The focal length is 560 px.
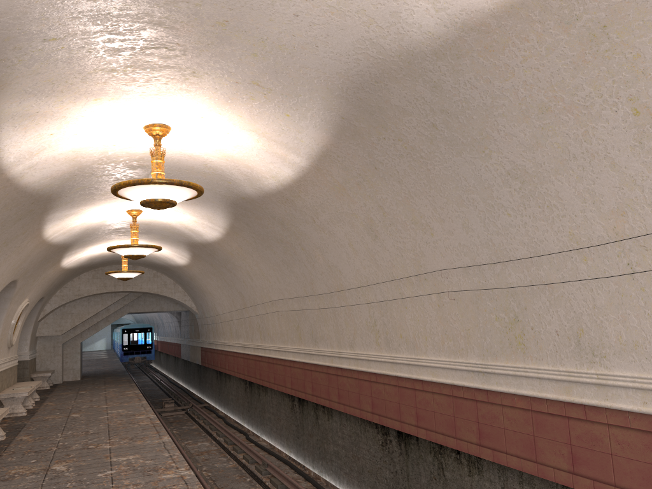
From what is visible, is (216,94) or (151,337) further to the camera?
(151,337)

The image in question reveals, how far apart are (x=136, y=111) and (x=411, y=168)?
9.57 ft

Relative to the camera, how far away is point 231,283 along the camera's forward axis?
1404cm

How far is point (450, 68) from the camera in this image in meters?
4.05

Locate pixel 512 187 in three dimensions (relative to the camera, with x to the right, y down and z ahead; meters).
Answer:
(1.49, -0.45, 4.49)

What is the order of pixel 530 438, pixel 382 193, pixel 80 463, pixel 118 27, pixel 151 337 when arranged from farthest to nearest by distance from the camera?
pixel 151 337
pixel 80 463
pixel 382 193
pixel 530 438
pixel 118 27

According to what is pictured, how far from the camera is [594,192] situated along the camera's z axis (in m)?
3.88

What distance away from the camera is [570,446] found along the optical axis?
4510 millimetres

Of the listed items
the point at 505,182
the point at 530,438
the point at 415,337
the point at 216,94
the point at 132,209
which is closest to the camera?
the point at 505,182

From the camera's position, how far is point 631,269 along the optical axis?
3.85m

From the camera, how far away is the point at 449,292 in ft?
19.2

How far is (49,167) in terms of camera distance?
22.3 ft

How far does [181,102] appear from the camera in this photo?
5.79 m

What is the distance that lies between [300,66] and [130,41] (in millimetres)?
1372

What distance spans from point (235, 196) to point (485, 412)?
5.04m

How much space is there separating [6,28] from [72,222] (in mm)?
7314

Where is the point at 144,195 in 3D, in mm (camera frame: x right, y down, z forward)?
(-1961, -527, 6113)

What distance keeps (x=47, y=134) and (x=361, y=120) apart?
320 cm

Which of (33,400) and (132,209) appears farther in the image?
(33,400)

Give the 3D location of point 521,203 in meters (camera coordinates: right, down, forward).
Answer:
(1.56, -0.33, 4.50)

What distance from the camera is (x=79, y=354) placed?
69.1 feet

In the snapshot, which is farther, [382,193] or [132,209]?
[132,209]

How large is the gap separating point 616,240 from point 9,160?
5692 millimetres
